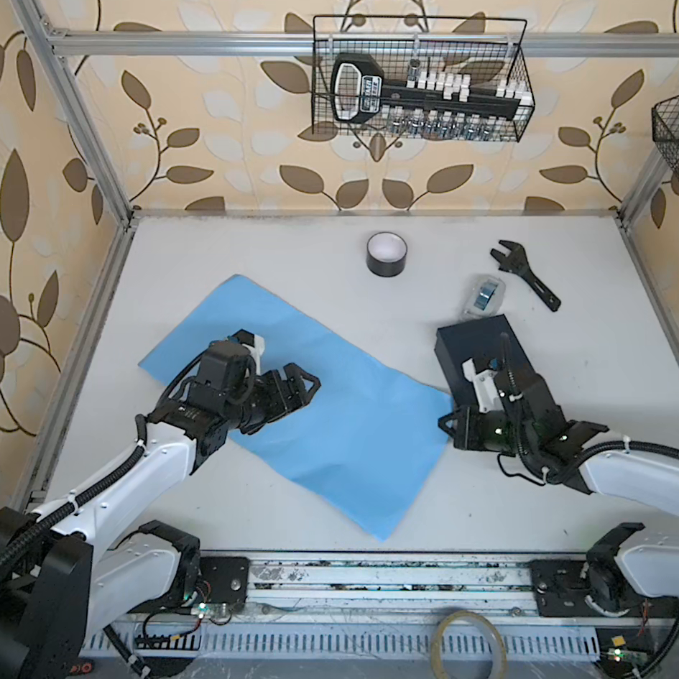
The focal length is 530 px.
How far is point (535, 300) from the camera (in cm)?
107.4
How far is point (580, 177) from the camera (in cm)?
118.7
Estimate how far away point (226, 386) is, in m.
0.686
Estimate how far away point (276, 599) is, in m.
0.749
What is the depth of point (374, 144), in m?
1.116
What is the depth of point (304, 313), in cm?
105.6
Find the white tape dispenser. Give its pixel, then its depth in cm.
(485, 297), 102.1 cm
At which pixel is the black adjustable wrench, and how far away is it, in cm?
(516, 261), 112.7 cm
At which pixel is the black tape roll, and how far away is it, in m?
(386, 251), 1.145 m
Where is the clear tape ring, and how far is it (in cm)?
(493, 634), 68.0 cm
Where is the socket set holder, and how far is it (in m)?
(429, 104), 0.858 m
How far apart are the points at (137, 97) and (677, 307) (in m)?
1.178
